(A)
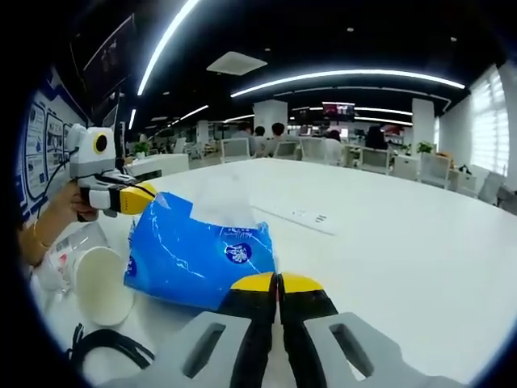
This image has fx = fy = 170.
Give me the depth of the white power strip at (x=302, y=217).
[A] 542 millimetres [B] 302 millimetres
[B]

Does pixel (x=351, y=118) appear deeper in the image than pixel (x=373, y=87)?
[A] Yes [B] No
[B]

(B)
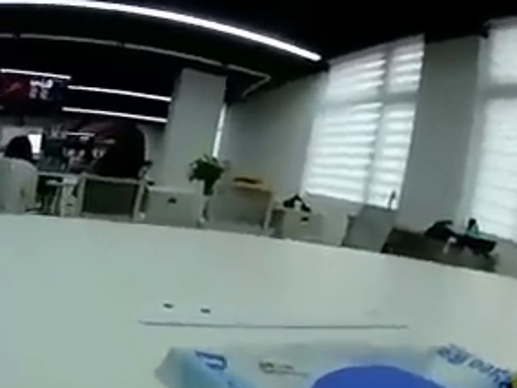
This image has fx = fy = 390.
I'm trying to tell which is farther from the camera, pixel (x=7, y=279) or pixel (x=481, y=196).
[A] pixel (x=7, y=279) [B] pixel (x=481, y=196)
[B]

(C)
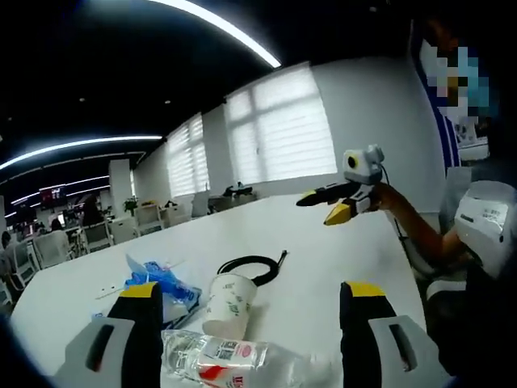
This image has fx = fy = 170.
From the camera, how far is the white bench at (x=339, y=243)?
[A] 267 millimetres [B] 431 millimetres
[B]

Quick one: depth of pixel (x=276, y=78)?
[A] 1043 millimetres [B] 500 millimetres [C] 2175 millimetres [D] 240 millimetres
[C]

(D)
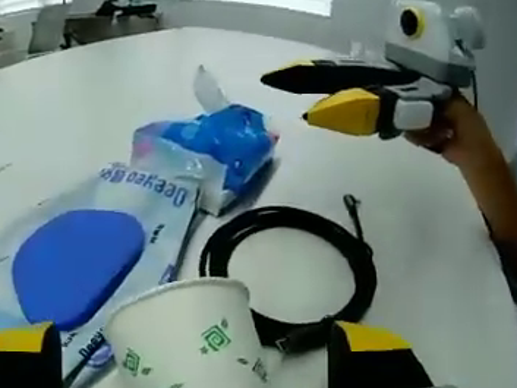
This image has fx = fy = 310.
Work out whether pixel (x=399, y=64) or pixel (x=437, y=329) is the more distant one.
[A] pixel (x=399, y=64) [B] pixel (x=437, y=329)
[A]

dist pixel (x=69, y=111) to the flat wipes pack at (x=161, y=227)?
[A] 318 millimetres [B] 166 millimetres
[A]

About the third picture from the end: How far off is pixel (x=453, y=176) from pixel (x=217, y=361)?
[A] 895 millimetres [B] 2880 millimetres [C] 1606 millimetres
[B]

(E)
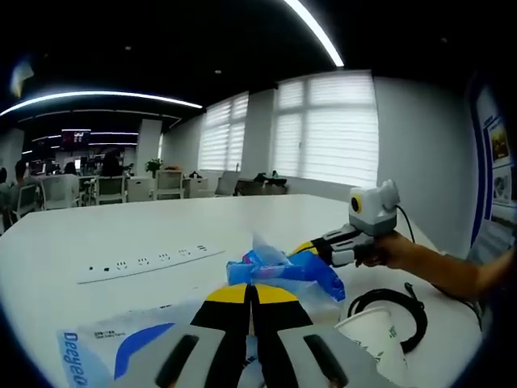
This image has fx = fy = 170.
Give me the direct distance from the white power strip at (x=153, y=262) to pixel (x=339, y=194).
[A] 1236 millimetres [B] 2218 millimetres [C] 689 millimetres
[B]

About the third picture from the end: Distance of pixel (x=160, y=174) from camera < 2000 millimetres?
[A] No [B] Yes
[A]

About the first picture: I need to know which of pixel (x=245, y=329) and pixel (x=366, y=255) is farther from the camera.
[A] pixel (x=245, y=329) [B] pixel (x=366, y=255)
[B]

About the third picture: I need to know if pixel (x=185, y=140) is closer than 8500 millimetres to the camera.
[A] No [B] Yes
[B]

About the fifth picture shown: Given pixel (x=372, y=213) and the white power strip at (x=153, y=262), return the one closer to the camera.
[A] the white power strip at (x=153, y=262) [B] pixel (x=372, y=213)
[B]

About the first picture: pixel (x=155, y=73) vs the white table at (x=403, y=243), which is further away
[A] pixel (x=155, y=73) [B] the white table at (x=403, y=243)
[A]

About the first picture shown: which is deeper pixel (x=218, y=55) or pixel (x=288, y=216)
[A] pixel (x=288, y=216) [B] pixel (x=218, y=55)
[B]

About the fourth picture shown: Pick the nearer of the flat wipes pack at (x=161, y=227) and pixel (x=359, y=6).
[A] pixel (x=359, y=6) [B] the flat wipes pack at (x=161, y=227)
[B]

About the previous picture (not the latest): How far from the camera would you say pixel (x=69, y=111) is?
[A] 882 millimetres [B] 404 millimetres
[B]

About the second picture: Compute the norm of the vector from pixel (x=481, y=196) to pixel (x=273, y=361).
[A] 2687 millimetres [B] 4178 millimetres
[A]

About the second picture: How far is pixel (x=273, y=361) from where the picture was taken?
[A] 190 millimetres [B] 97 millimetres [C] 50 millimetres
[A]

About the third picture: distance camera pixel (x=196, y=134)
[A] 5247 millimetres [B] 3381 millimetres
[B]

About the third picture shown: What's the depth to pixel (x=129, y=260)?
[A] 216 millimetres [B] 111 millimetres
[A]

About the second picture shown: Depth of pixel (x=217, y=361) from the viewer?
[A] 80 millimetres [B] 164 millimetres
[B]

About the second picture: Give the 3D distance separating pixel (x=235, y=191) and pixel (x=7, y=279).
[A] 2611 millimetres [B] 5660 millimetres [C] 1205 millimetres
[A]

